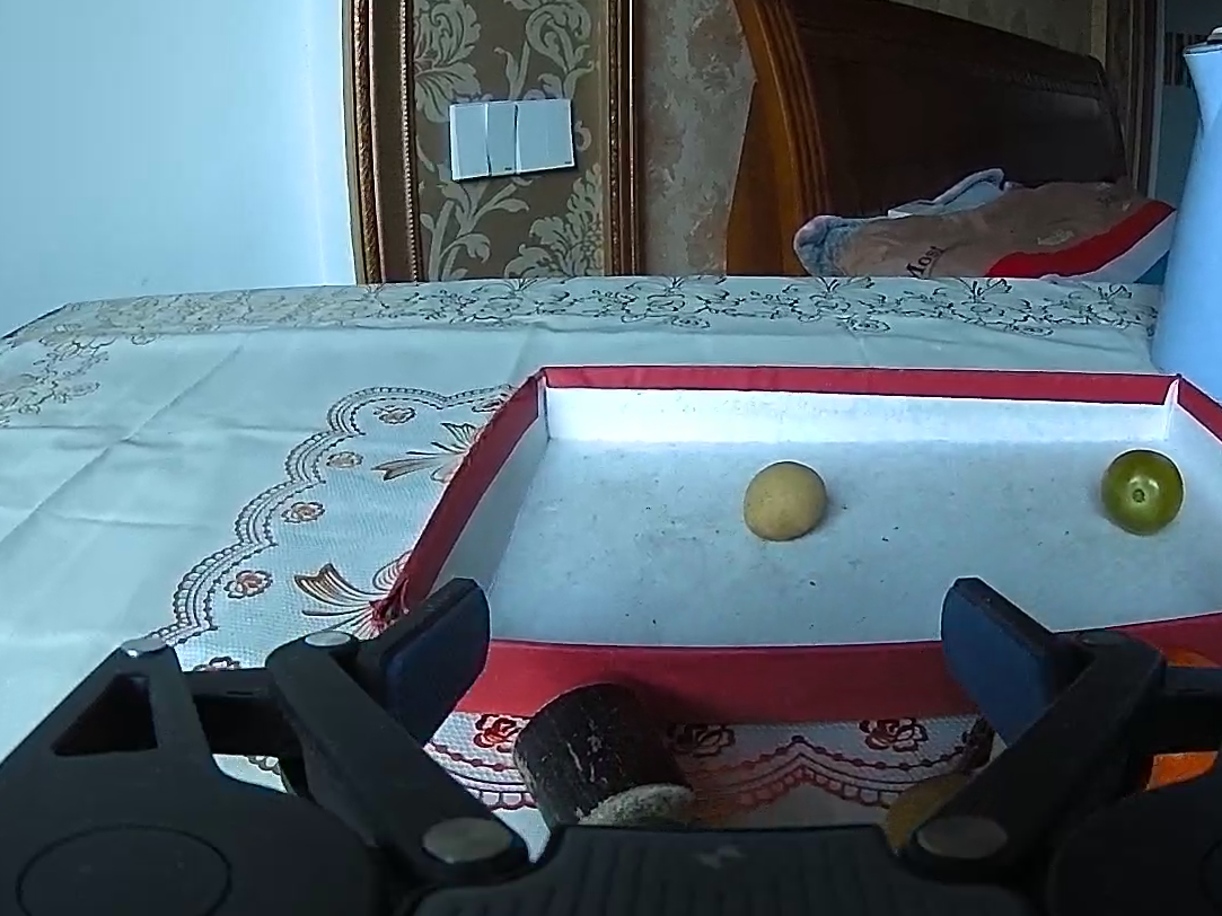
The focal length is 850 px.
Which way should the gripper drift, right or left, to bump into the carved wooden headboard near (879,104)?
right
From the point of view of a person staring straight into this camera, is the carved wooden headboard near (879,104) toward their left or right?
left
